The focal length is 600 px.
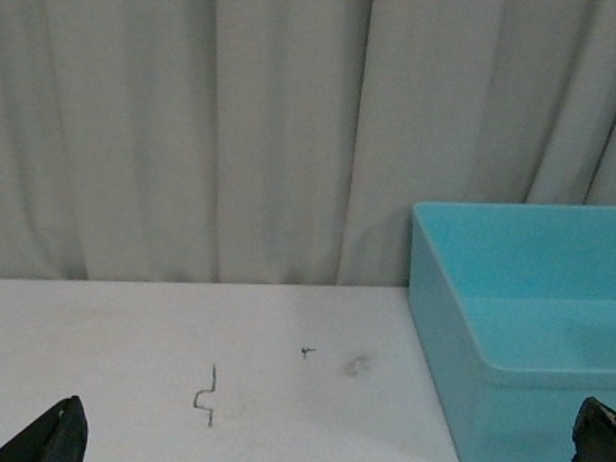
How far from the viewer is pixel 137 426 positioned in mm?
429

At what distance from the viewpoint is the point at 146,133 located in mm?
512

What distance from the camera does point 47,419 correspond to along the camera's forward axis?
3.39 inches

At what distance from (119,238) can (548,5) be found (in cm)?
41.5

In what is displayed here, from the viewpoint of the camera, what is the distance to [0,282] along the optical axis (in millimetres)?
588

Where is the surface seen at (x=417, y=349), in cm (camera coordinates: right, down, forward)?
(9.5, 10.4, 52.6)

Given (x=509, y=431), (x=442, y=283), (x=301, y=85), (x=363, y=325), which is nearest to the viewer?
(x=509, y=431)

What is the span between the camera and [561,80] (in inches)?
20.59

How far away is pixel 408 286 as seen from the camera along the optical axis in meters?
0.573

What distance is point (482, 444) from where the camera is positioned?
0.390 meters

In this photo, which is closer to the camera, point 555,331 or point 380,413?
point 380,413

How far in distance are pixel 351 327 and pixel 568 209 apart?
0.223 meters

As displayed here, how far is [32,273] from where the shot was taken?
589 mm

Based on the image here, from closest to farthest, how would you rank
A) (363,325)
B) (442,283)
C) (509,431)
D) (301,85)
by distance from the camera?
(509,431), (442,283), (301,85), (363,325)

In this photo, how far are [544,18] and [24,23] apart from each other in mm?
411

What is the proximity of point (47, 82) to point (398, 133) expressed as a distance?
0.298 m

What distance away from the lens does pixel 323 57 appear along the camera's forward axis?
48.7cm

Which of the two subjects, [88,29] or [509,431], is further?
[88,29]

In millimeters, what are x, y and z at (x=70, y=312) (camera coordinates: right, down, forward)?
(-225, 77, 550)

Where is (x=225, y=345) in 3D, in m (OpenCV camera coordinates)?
(-0.073, 0.101, 0.519)

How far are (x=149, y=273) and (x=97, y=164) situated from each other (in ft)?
0.415

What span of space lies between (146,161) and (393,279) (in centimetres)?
26.6

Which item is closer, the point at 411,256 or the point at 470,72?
the point at 470,72
